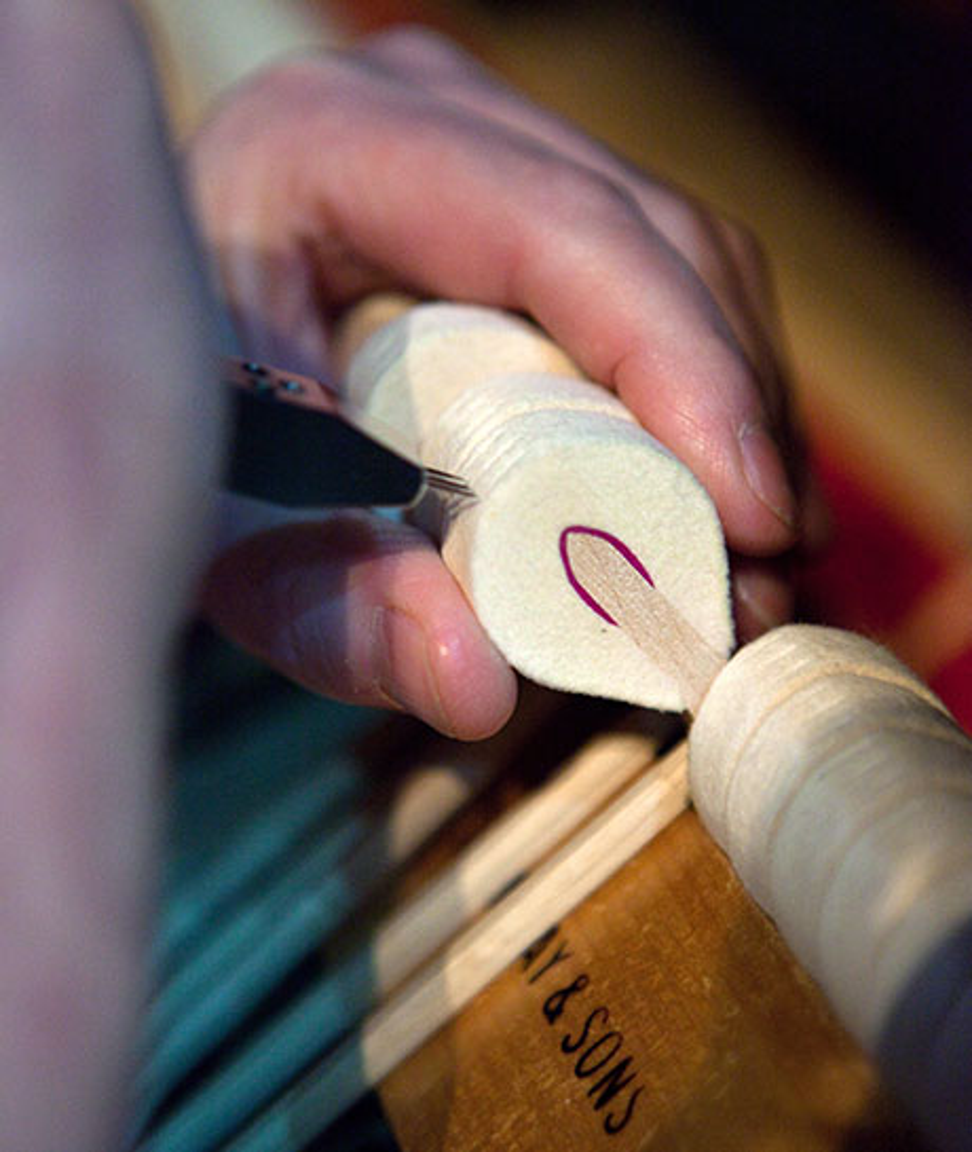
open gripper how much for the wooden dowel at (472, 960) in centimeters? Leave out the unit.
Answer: 0.6
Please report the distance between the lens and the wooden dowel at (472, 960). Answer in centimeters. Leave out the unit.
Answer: 19.4
